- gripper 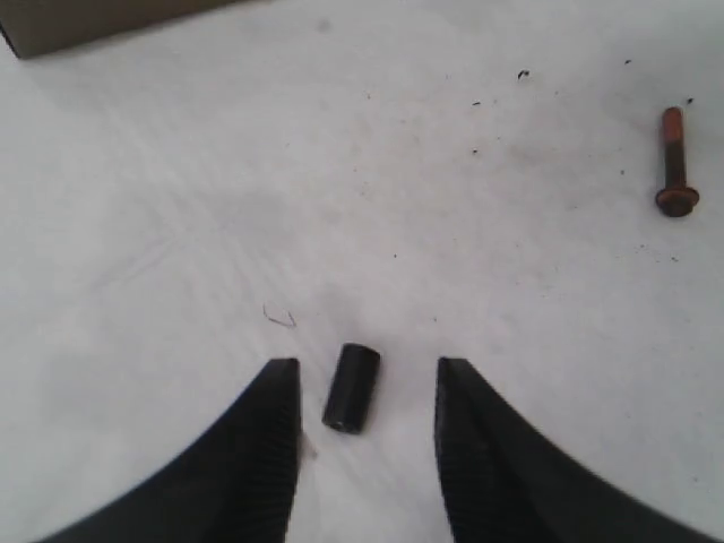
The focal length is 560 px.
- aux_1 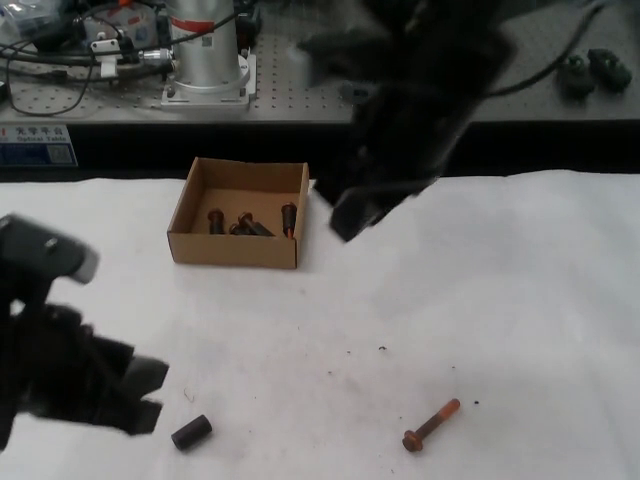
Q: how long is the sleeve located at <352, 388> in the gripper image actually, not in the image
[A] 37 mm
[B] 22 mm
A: [A]
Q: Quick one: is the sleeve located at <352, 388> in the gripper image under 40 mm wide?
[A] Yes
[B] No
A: [A]
